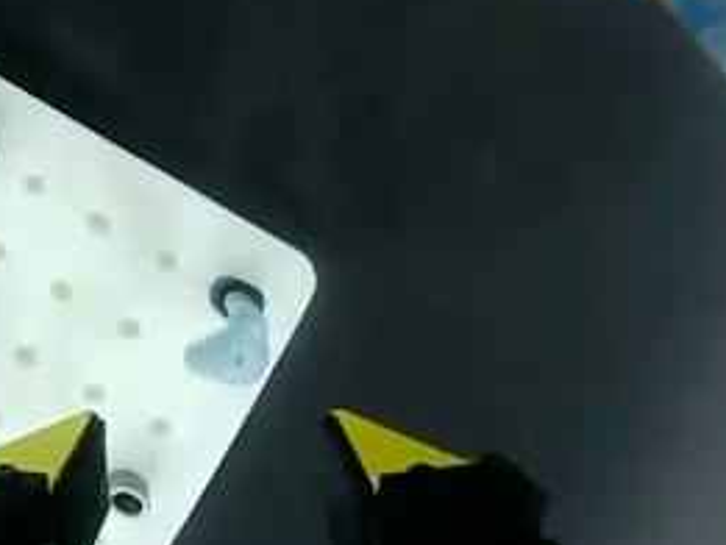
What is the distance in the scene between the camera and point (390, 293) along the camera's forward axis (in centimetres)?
17.3

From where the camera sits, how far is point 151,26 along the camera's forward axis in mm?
141

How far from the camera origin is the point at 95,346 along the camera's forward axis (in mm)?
136

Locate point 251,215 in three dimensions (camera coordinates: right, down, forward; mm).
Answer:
(-30, -15, 155)

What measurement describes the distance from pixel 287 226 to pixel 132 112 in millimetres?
52

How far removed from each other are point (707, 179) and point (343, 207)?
191 mm

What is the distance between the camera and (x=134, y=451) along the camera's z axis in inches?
5.56

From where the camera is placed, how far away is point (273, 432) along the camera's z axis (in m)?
0.160

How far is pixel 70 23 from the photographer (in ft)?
0.432

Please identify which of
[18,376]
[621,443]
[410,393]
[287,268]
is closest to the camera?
[18,376]

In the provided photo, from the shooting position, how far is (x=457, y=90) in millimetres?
181

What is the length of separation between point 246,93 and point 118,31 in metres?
0.039

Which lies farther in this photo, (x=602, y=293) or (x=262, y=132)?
(x=602, y=293)

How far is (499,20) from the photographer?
0.618 feet

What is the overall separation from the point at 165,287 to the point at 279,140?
0.051m

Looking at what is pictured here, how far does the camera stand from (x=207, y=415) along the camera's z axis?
0.487 feet

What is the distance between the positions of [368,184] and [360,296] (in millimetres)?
32

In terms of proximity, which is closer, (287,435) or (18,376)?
(18,376)

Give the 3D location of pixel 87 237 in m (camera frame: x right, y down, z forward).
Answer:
(-0.067, -0.008, 0.134)

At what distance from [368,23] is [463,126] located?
4.4 centimetres

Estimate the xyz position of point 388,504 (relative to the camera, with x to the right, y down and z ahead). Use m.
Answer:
(0.005, 0.035, 0.085)

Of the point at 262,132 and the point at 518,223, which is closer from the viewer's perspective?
the point at 262,132

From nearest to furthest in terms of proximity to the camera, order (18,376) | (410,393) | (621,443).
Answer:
(18,376), (410,393), (621,443)
